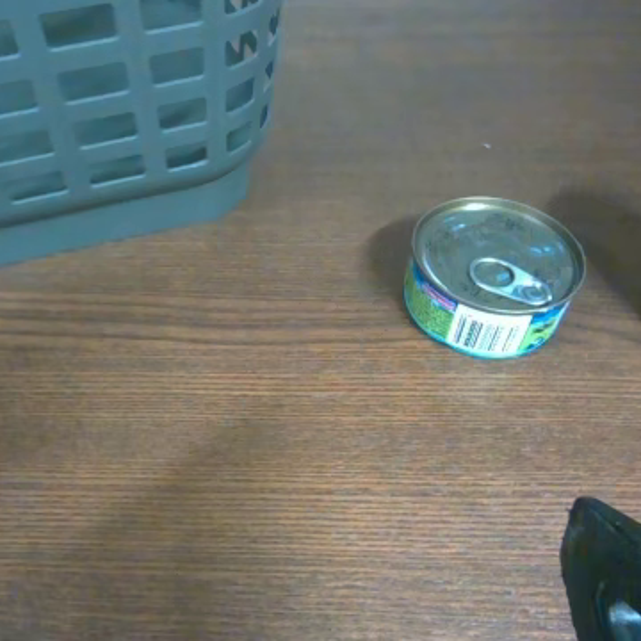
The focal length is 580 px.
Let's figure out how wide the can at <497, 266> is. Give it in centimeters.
Approximately 7.2 cm
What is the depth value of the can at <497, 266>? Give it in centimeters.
Approximately 25.6 cm
